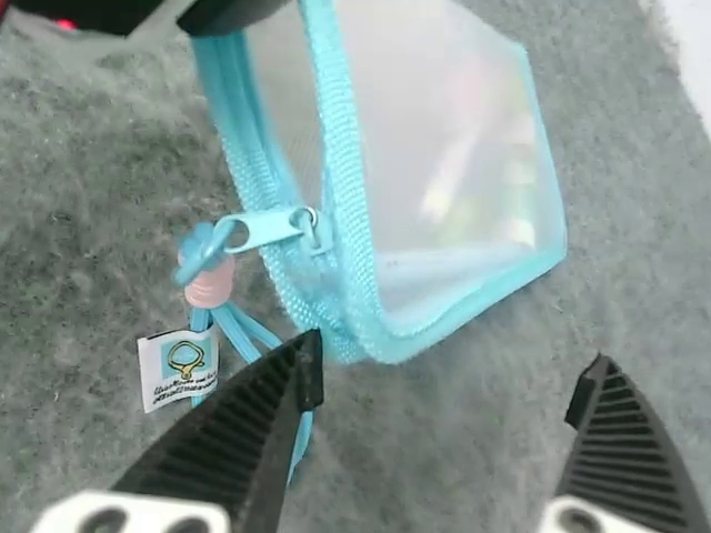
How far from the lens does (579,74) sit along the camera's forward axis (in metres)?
0.34

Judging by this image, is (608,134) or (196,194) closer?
(196,194)

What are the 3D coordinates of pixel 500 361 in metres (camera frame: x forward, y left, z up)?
(0.260, -0.070, -0.049)

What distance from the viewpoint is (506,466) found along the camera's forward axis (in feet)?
0.81

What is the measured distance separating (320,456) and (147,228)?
119 millimetres

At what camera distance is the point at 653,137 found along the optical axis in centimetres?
36.6

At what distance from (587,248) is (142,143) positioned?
0.835 feet

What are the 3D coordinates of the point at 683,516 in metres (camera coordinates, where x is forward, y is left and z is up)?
(0.073, -0.047, -0.037)

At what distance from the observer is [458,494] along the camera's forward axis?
0.772ft

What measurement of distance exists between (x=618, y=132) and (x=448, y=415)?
0.24 metres

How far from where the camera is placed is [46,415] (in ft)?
0.58

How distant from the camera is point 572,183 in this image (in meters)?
0.32

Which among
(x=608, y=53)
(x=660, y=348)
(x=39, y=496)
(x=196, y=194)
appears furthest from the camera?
(x=608, y=53)

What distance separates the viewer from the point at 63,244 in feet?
0.62

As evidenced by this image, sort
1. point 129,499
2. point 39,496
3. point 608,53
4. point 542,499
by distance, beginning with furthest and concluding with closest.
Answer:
point 608,53 > point 542,499 > point 39,496 > point 129,499

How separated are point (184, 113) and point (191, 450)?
0.561 ft

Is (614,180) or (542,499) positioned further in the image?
(614,180)

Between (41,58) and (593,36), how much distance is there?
0.34 metres

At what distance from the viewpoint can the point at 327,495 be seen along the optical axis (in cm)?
21.1

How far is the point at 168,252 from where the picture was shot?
20.5 centimetres

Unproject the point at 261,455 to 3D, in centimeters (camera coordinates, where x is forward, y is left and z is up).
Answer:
(9.0, 1.9, -3.4)

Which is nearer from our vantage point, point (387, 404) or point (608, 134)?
point (387, 404)

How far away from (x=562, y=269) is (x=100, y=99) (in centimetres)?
25.3
